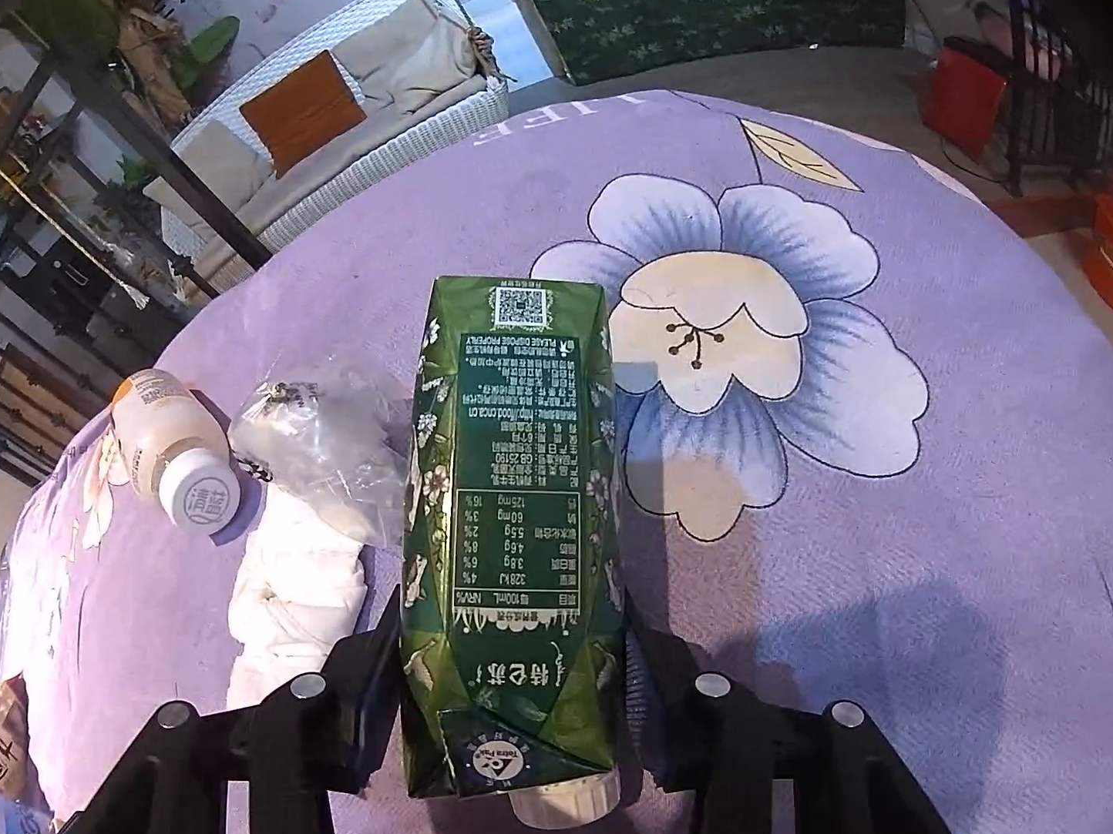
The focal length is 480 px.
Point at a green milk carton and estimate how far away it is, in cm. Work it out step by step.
Pixel: (513, 520)
Endpoints: (403, 550), (616, 547)
Size in the image = √((616 - 403)² + (550 - 547)²) = 213 px
True size ≈ 4.1 cm
Distance = focal length × true size / size in the image = 480 × 4.1 / 213 = 9.2 cm
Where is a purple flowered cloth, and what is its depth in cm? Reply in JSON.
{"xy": [859, 598], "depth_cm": 9.0}
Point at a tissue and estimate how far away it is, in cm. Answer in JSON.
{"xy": [298, 588], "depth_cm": 14.5}
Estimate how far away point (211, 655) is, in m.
0.166
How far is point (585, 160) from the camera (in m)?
0.175
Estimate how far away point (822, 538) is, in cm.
9.9
